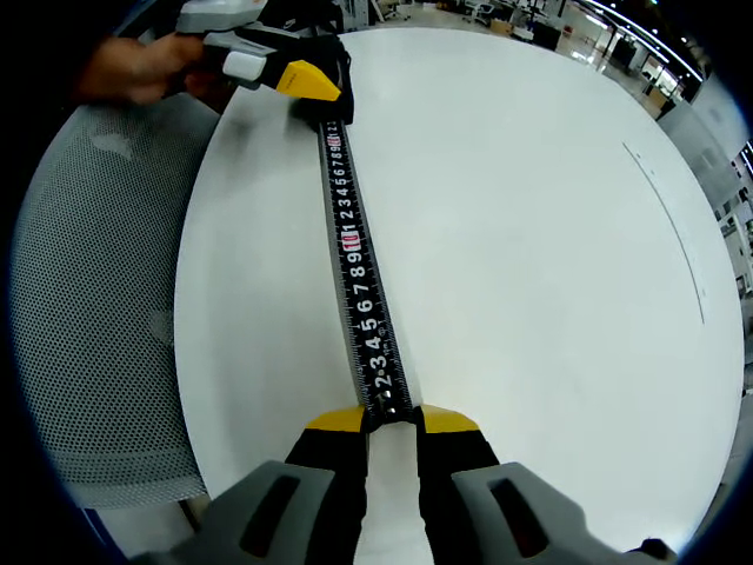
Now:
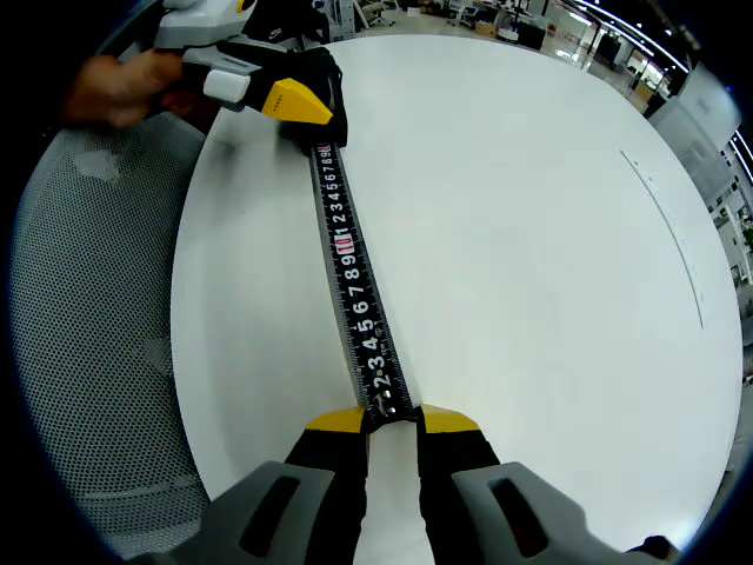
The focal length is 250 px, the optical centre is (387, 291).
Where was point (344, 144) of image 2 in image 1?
[350, 121]
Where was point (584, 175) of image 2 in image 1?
[585, 165]
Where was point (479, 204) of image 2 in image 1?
[478, 181]
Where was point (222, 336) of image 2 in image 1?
[223, 294]
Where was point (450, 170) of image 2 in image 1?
[451, 150]
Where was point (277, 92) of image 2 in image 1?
[290, 71]
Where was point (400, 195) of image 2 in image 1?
[402, 170]
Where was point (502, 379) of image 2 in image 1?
[494, 348]
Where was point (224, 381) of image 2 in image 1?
[220, 338]
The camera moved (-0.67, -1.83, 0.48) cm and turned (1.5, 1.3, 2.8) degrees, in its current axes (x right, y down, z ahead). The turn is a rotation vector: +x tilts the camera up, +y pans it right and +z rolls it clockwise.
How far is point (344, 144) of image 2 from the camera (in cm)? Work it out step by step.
Match in image 1: (350, 121)
Lens distortion: too large to triangulate
Depth ≈ 18.2 cm
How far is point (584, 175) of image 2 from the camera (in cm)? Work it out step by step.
Match in image 1: (585, 165)
Lens distortion: too large to triangulate
Depth ≈ 18.4 cm
